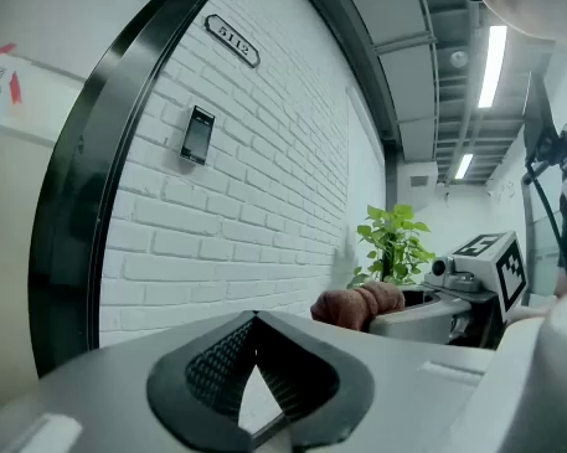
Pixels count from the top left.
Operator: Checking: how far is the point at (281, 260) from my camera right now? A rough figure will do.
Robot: Around 78 cm.
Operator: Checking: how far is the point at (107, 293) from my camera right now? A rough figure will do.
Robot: Around 28 cm.
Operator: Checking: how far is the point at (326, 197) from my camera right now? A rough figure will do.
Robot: Around 114 cm.
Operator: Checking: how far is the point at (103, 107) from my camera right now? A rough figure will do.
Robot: Around 22 cm.
